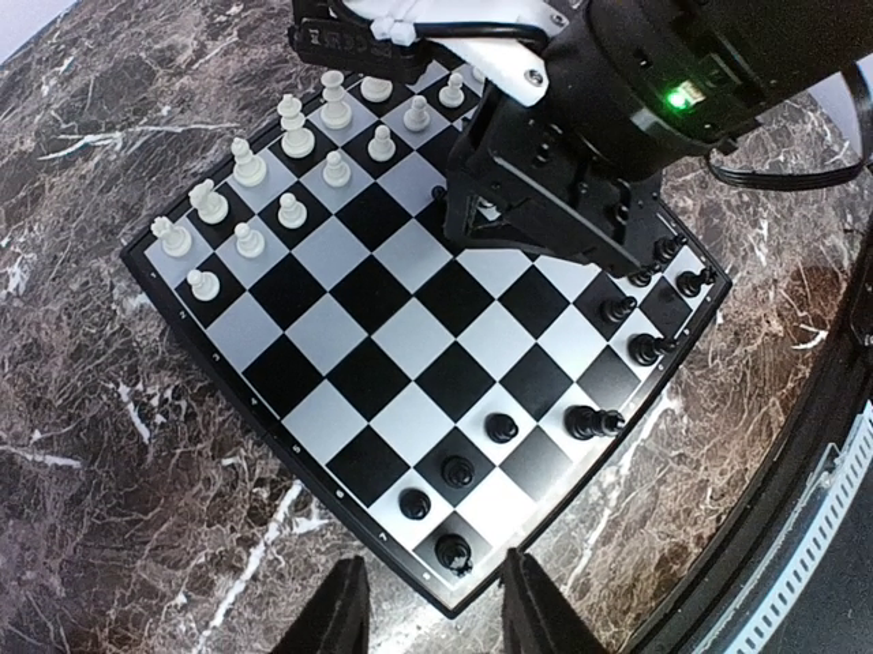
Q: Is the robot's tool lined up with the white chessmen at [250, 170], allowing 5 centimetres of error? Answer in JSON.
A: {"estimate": false}
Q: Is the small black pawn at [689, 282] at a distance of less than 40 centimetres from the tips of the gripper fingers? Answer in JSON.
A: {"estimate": true}
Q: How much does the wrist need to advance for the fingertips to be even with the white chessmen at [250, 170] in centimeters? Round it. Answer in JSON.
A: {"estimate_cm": 19}
